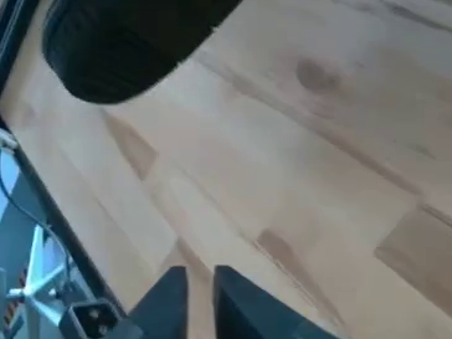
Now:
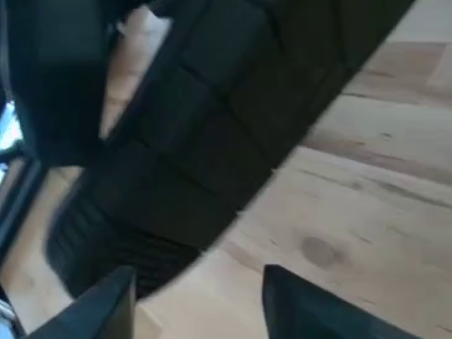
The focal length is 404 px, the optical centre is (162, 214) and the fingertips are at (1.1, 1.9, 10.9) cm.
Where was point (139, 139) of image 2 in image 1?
out of view
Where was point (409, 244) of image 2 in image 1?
[403, 69]
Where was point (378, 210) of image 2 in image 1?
[381, 34]
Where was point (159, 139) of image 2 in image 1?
out of view
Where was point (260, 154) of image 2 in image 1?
out of view
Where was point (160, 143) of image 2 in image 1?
out of view
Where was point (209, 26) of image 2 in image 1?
out of view
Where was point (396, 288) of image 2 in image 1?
[380, 112]
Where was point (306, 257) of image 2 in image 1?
[299, 81]
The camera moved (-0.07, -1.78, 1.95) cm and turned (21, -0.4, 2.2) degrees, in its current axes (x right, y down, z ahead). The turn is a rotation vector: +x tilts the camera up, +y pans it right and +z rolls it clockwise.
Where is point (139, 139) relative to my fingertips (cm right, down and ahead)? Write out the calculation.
In image 1: out of view, so can't triangulate
Depth: about 14.2 cm
Right of the camera = (x - centre x) * depth / focal length = (139 - 162) * 14.2 / 404 = -0.8 cm
Down from the camera = (y - centre y) * depth / focal length = (139 - 214) * 14.2 / 404 = -2.6 cm
Offset = (right, down, depth) - fingertips = (-0.8, -2.6, 14.2) - (1.1, 1.9, 10.9) = (-1.9, -4.5, 3.3) cm
Between the fingers? no
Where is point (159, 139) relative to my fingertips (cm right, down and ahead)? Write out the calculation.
In image 1: out of view, so can't triangulate
Depth: about 13.9 cm
Right of the camera = (x - centre x) * depth / focal length = (159 - 162) * 13.9 / 404 = -0.1 cm
Down from the camera = (y - centre y) * depth / focal length = (139 - 214) * 13.9 / 404 = -2.6 cm
Offset = (right, down, depth) - fingertips = (-0.1, -2.6, 13.9) - (1.1, 1.9, 10.9) = (-1.2, -4.5, 3.0) cm
Between the fingers? no
